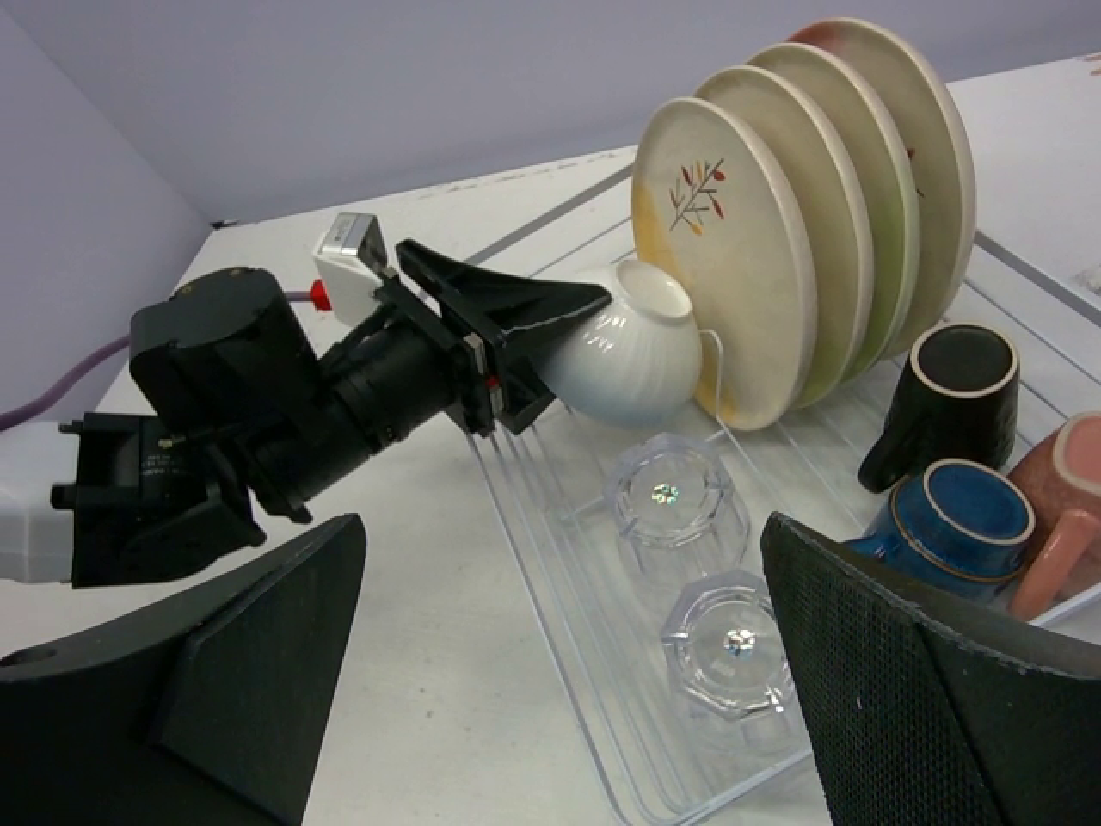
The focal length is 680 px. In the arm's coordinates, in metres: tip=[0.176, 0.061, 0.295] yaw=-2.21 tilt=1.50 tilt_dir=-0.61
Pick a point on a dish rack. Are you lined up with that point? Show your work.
Dish rack: pixel (797, 465)
Going straight down, the gripper lands at: (719, 699)
Gap right in the image: about 0.054 m
Gap up in the image: about 0.167 m
Image right, in the arm's axes = (cos(yaw), sin(yaw)) = (cos(-2.21), sin(-2.21)) = (-0.597, -0.803)
Image up, in the arm's axes = (-sin(yaw), cos(yaw)) = (0.803, -0.597)
Move = gap right * image right + gap up * image up = 0.054 * (-0.597, -0.803) + 0.167 * (0.803, -0.597) = (0.102, -0.143) m
New position = tip + move = (0.176, 0.061) + (0.102, -0.143) = (0.278, -0.082) m
Distance to move = sqrt(0.102^2 + (-0.143)^2) = 0.176 m
Lined up (within 0.02 m)? 0.176 >= 0.02, so no
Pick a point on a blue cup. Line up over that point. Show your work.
Blue cup: pixel (953, 525)
Going straight down, the gripper lands at: (719, 699)
Gap right in the image: about 0.113 m
Gap up in the image: about 0.067 m
Image right, in the arm's axes = (cos(yaw), sin(yaw)) = (cos(-2.21), sin(-2.21)) = (-0.597, -0.803)
Image up, in the arm's axes = (-sin(yaw), cos(yaw)) = (0.803, -0.597)
Move = gap right * image right + gap up * image up = 0.113 * (-0.597, -0.803) + 0.067 * (0.803, -0.597) = (-0.014, -0.131) m
New position = tip + move = (0.176, 0.061) + (-0.014, -0.131) = (0.162, -0.070) m
Distance to move = sqrt((-0.014)^2 + (-0.131)^2) = 0.132 m
Lined up to begin with (within 0.02 m)? 0.132 >= 0.02, so no
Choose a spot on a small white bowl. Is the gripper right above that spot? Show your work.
Small white bowl: pixel (625, 369)
Going straight down, the gripper lands at: (719, 699)
Gap right in the image: about -0.029 m
Gap up in the image: about 0.189 m
Image right, in the arm's axes = (cos(yaw), sin(yaw)) = (cos(-2.21), sin(-2.21)) = (-0.597, -0.803)
Image up, in the arm's axes = (-sin(yaw), cos(yaw)) = (0.803, -0.597)
Move = gap right * image right + gap up * image up = -0.029 * (-0.597, -0.803) + 0.189 * (0.803, -0.597) = (0.169, -0.090) m
New position = tip + move = (0.176, 0.061) + (0.169, -0.090) = (0.345, -0.029) m
Distance to move = sqrt(0.169^2 + (-0.090)^2) = 0.191 m
Lined up (within 0.02 m)? 0.191 >= 0.02, so no
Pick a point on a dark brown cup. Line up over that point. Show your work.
Dark brown cup: pixel (953, 405)
Going straight down, the gripper lands at: (719, 699)
Gap right in the image: about 0.135 m
Gap up in the image: about 0.134 m
Image right, in the arm's axes = (cos(yaw), sin(yaw)) = (cos(-2.21), sin(-2.21)) = (-0.597, -0.803)
Image up, in the arm's axes = (-sin(yaw), cos(yaw)) = (0.803, -0.597)
Move = gap right * image right + gap up * image up = 0.135 * (-0.597, -0.803) + 0.134 * (0.803, -0.597) = (0.027, -0.188) m
New position = tip + move = (0.176, 0.061) + (0.027, -0.188) = (0.203, -0.127) m
Distance to move = sqrt(0.027^2 + (-0.188)^2) = 0.190 m
Lined up to begin with (within 0.02 m)? 0.190 >= 0.02, so no
